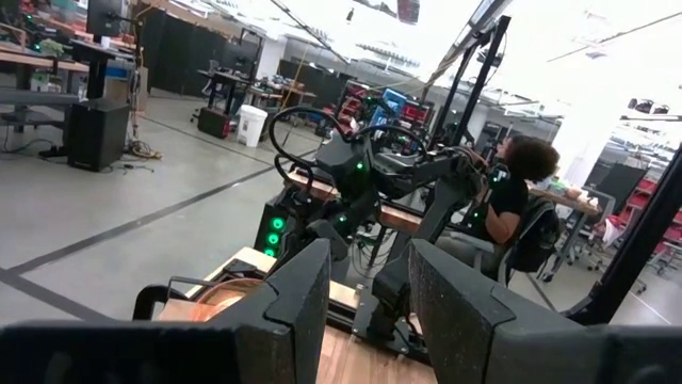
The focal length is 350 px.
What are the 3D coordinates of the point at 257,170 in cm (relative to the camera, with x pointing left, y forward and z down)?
(120.0, 482.6, -34.5)

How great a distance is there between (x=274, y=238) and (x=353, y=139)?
6.295 feet

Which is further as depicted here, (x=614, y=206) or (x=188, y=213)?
(x=614, y=206)

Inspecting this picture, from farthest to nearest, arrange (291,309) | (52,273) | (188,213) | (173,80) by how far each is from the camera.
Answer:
(173,80) → (188,213) → (52,273) → (291,309)

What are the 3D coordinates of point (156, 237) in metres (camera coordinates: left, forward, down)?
(1.373, 2.516, 0.312)

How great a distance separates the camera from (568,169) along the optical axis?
4.776 m

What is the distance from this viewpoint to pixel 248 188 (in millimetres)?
4104

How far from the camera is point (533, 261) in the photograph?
2077 millimetres

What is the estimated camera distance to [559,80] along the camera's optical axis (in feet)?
15.393

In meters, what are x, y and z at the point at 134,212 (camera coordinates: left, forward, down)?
(1.671, 2.747, 0.144)

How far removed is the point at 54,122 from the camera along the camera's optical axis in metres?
3.342

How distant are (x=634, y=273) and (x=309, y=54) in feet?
18.757

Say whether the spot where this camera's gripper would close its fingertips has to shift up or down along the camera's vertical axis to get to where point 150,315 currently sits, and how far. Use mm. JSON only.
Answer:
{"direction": "down", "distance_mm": 208}

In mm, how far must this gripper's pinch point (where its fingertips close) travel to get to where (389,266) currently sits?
649

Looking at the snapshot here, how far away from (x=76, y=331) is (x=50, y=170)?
388.6 cm

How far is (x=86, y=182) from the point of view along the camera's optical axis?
9.692 feet

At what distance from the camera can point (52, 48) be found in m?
3.103

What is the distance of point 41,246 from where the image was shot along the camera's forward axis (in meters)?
2.036

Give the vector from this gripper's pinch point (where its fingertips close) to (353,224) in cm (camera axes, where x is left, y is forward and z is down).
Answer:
(-0.5, 40.0, 2.5)

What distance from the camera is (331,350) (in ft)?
2.232

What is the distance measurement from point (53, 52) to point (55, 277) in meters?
2.410

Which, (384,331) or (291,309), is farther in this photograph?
(384,331)

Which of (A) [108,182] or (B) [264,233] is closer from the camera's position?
(B) [264,233]

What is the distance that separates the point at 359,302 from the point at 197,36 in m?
6.503

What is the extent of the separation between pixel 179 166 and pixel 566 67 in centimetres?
516.3

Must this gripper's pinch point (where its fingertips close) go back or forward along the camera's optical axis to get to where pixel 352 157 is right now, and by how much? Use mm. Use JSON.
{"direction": "forward", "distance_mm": 365}

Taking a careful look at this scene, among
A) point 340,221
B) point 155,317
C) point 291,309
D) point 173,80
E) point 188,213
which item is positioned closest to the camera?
point 291,309
